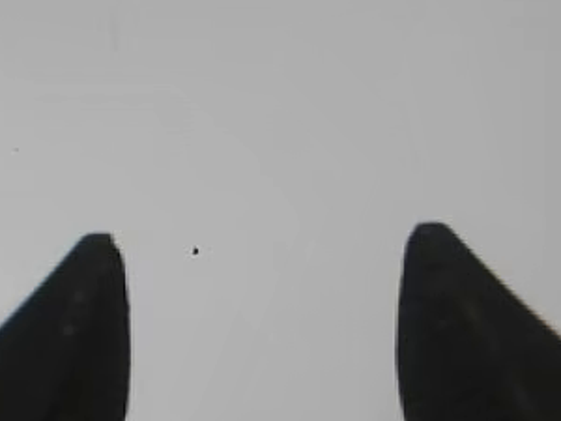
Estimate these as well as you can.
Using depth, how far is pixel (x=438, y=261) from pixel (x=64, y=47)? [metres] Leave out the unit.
0.355
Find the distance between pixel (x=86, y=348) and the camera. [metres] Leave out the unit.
0.096
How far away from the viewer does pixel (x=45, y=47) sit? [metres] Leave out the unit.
0.431
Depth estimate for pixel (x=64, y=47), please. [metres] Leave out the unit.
0.432
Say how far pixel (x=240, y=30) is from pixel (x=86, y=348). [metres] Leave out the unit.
0.359
